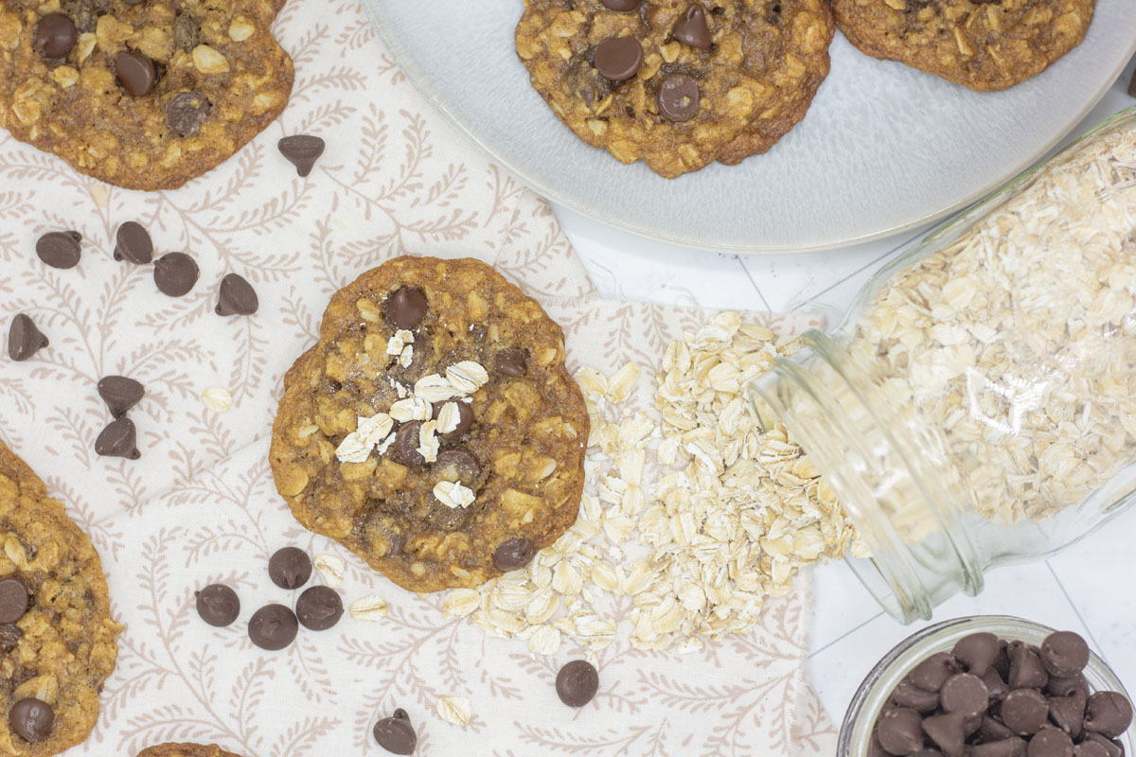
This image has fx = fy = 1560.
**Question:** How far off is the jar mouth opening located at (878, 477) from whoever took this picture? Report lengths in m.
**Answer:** about 0.34 metres

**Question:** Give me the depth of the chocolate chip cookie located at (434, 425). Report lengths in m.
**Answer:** about 0.37 metres

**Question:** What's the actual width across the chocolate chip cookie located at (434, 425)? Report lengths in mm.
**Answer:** about 76 millimetres

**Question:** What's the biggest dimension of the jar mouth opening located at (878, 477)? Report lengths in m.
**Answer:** about 0.06 metres

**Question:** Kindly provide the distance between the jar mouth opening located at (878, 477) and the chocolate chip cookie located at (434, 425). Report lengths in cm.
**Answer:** about 11 centimetres

